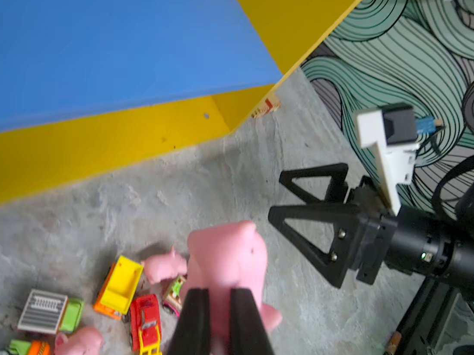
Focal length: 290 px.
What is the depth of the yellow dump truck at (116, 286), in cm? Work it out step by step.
True size ≈ 3.0 cm
Opposite edges: (104, 281), (134, 294)
Size in pixels = √((134 − 104)² + (294 − 281)²) = 33 px
Distance = focal length × true size / size in pixels = 290 × 3.0 / 33 = 26.4 cm
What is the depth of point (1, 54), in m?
0.205
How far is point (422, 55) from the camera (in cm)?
56.5
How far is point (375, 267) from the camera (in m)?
0.253
